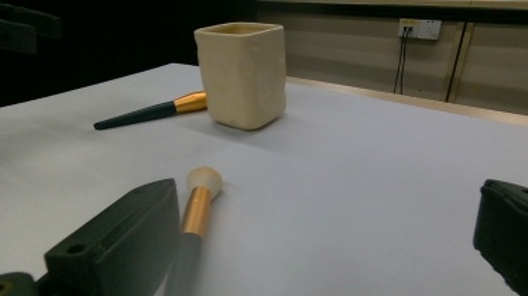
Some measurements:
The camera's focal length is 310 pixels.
- Is the cup too wide to fit between gripper fingers opened all the way to 53 millimetres?
= Yes
- Using the wrist camera's axes, express the position of the makeup brush @ (189,103) relative to the cup @ (240,45) as left/right, up/down and forward/back distances. In millimetres, please.
= 88 to the left, 36 down, 103 forward
